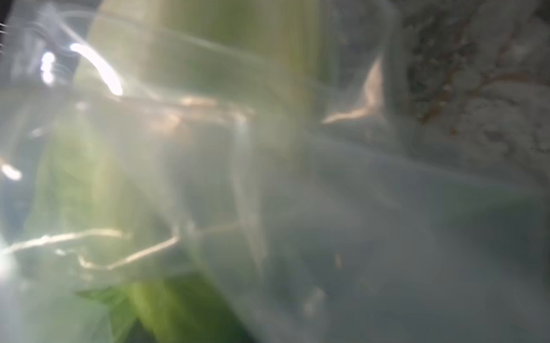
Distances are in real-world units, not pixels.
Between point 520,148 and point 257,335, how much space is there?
83 mm

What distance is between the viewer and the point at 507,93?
0.321ft

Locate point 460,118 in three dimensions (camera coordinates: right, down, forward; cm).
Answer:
(5.3, -1.5, 10.3)

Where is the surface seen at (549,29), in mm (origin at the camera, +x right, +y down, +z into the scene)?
(69, -35, 95)

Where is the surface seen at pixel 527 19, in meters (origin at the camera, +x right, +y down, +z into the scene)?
(0.067, -0.039, 0.098)

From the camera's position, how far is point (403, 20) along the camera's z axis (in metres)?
0.115

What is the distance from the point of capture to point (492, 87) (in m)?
0.100

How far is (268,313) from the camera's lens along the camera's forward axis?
0.076m

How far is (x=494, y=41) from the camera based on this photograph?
3.97 inches

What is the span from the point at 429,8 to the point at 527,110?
0.042 m

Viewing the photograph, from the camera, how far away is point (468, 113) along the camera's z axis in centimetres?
10.2

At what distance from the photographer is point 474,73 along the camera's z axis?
0.336ft

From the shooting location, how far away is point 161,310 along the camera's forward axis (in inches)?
2.35

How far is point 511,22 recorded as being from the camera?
9.9 centimetres
